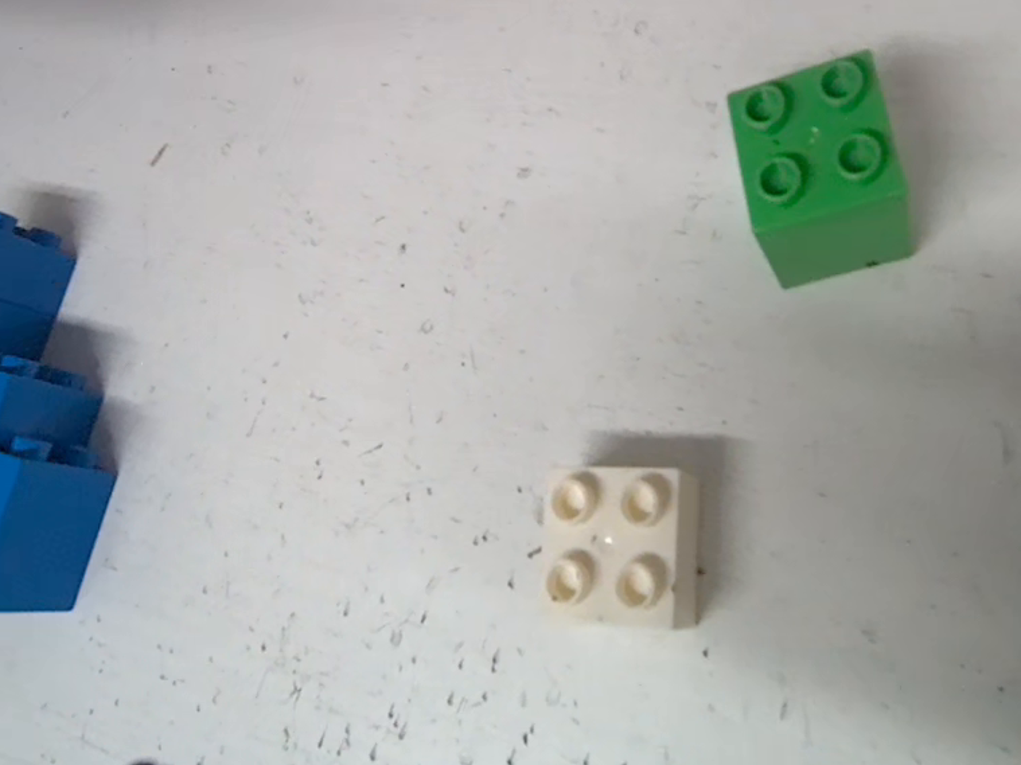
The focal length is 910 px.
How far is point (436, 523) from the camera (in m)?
0.235
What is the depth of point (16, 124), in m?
0.333
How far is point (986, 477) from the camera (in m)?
0.196
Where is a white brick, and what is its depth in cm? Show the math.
Position in the image: (624, 545)
Endpoints: (541, 546), (698, 548)
Apparent span = sqrt((698 - 541)^2 + (548 - 546)^2) = 157 px
True span: about 3.5 cm
Depth = focal length * true span / apparent span = 910 * 3.5 / 157 = 20.3 cm
